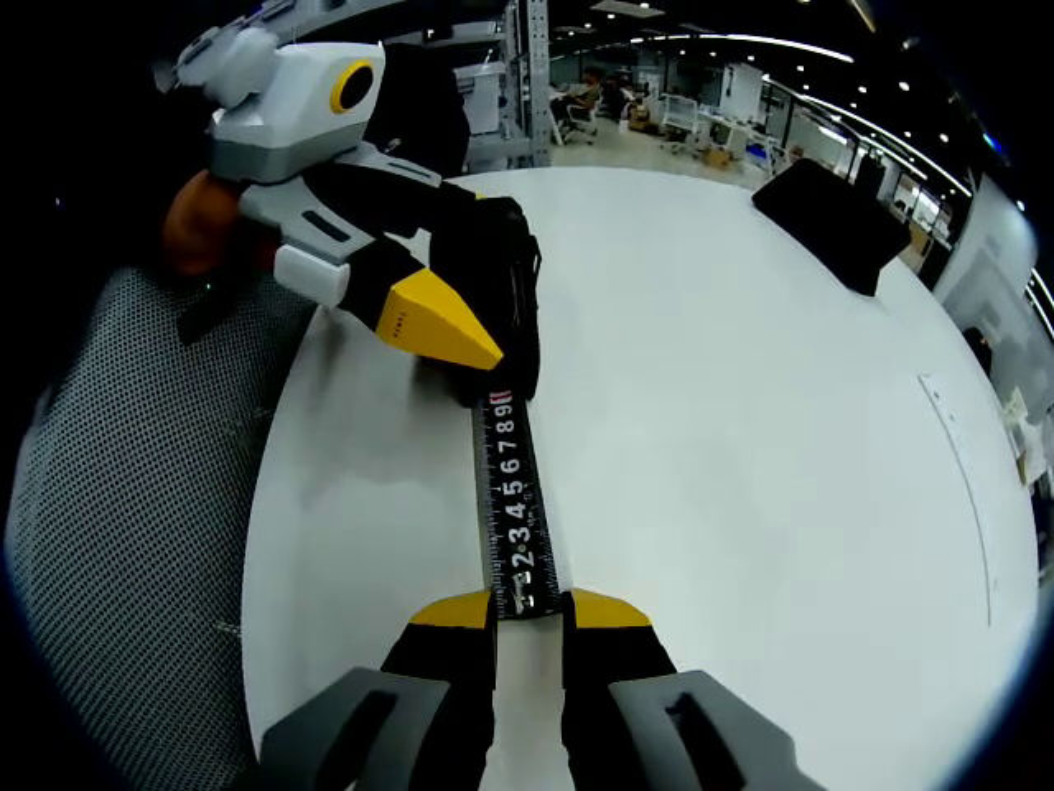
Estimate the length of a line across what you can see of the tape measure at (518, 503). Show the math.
Physical size ≈ 2.4 cm
Opposite edges: (482, 510), (542, 500)
Size in pixels = √((542 - 482)² + (510 - 500)²) = 61 px
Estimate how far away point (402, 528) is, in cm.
14.3
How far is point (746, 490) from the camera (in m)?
0.14
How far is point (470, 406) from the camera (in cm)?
17.6
